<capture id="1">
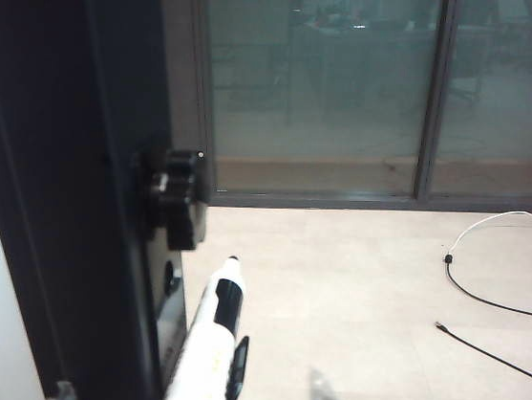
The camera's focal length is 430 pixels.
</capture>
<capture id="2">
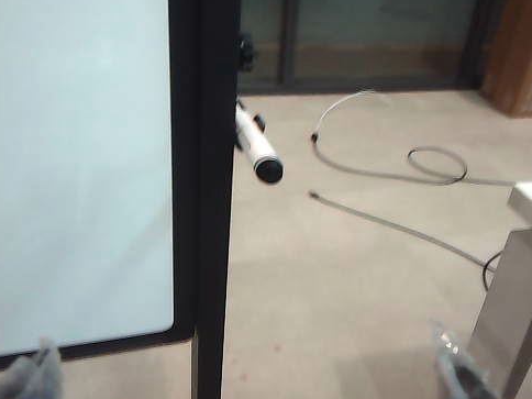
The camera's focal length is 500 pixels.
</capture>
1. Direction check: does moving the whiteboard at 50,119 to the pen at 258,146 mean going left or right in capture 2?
Right
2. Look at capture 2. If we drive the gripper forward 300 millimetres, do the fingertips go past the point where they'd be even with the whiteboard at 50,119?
Yes
